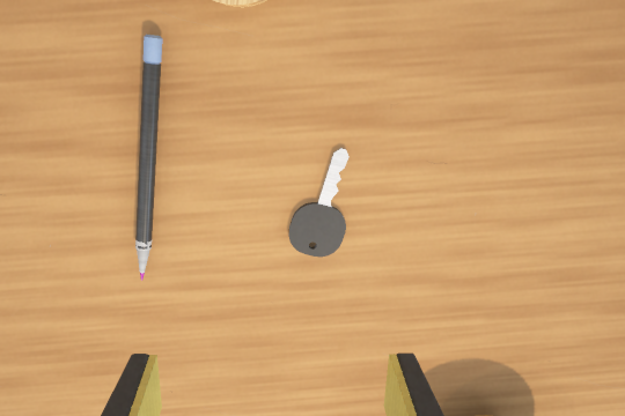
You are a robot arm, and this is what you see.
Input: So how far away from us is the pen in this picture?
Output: 24.7 cm
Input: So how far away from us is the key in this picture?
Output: 26.7 cm
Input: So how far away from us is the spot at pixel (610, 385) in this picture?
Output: 31.4 cm
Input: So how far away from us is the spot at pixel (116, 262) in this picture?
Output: 27.4 cm
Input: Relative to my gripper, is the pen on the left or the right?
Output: Left
